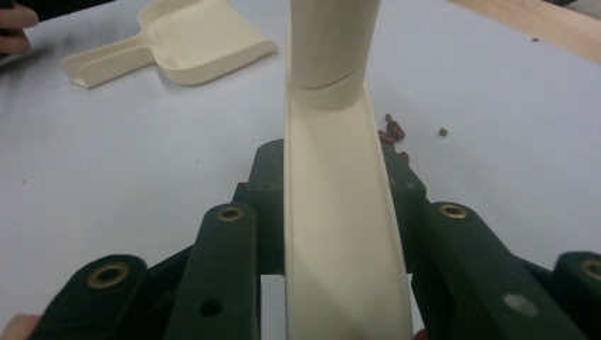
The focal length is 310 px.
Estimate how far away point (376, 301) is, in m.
0.064
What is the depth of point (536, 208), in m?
0.161
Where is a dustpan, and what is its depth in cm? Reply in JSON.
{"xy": [201, 41], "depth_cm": 31.9}
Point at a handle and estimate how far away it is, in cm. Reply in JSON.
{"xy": [98, 65], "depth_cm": 28.3}
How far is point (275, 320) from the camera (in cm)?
14.3
